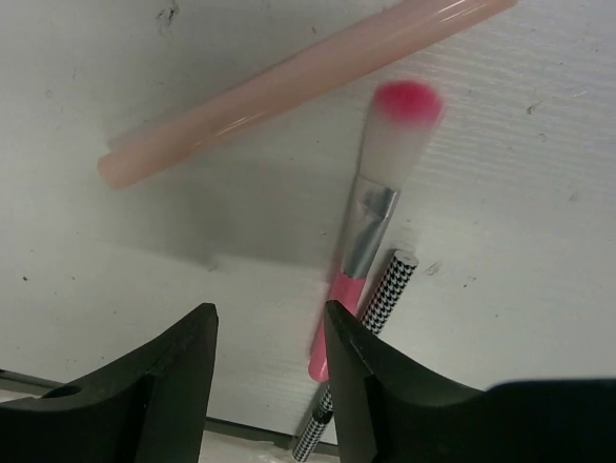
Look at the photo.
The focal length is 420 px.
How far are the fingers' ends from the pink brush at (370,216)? The pink brush at (370,216) is 0.048 meters away.
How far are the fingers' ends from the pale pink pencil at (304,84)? The pale pink pencil at (304,84) is 0.075 meters away.
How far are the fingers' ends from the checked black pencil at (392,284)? The checked black pencil at (392,284) is 0.046 meters away.
